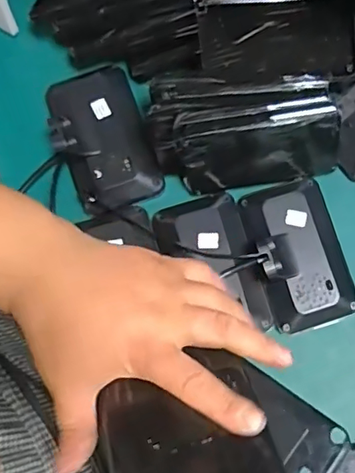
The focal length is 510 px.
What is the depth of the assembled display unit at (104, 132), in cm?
55.1
